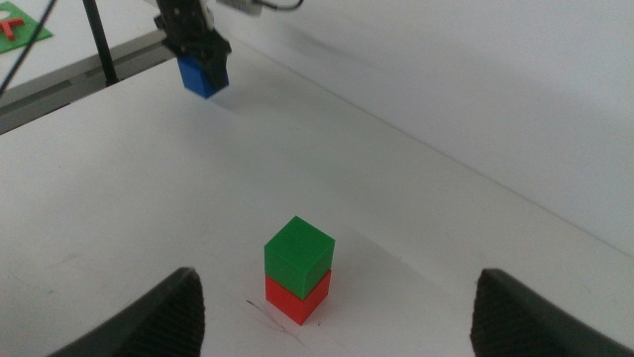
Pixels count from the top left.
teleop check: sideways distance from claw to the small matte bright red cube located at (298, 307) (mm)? left 24
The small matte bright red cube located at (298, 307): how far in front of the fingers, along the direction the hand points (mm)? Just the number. 285
